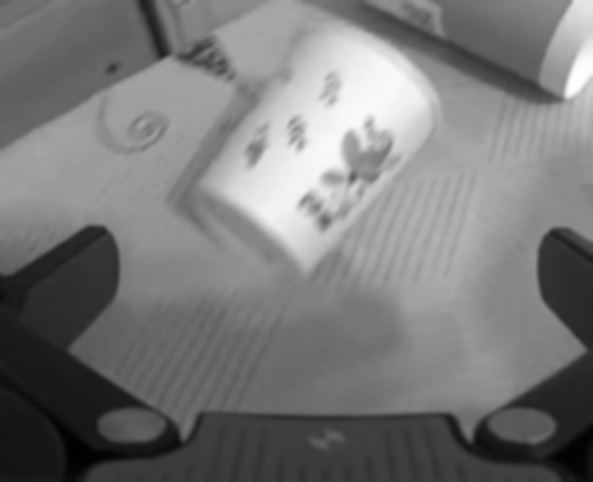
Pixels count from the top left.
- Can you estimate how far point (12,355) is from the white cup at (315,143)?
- about 6.4 inches
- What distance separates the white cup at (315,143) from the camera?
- about 8.9 inches
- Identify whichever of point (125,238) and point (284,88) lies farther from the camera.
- point (125,238)
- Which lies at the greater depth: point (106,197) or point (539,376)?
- point (106,197)
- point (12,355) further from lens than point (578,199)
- no
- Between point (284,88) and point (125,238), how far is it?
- about 4.0 inches
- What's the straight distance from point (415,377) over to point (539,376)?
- about 1.7 inches
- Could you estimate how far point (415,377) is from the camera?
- about 9.2 inches
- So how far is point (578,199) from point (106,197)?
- about 8.2 inches
